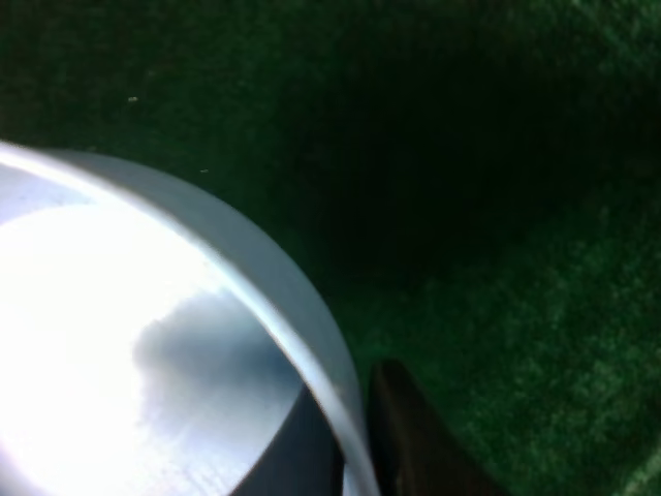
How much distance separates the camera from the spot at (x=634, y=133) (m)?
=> 0.258 meters
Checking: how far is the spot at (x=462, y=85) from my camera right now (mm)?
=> 256 millimeters
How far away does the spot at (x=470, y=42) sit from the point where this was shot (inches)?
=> 10.0 inches
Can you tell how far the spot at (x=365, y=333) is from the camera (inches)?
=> 10.6 inches
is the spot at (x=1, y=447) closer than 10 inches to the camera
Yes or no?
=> Yes
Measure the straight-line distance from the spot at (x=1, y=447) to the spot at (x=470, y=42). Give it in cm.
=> 21.4 centimeters
